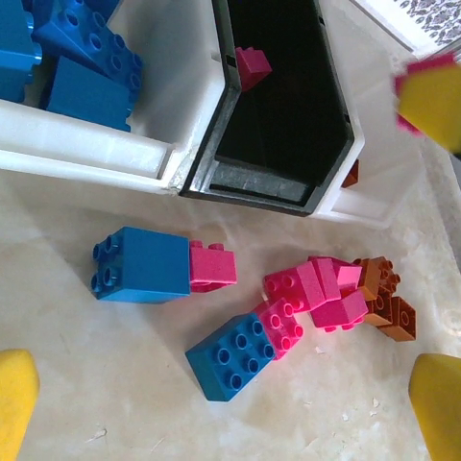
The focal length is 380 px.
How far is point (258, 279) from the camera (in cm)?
27.8
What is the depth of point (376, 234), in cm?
41.4
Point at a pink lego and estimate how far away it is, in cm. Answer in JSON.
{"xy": [212, 264], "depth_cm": 21.3}
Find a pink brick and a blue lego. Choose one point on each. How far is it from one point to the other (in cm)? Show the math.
Pink brick: pixel (296, 283), depth ≈ 26.1 cm
Blue lego: pixel (233, 354), depth ≈ 21.8 cm
Difference across the image ≈ 5.7 cm
Depth difference = 26.1 − 21.8 = 4.3 cm
Straight-line distance = √(difference across the image² + depth difference²) = √(5.7² + 4.3²) = 7.1 cm
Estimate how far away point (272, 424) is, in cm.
24.6
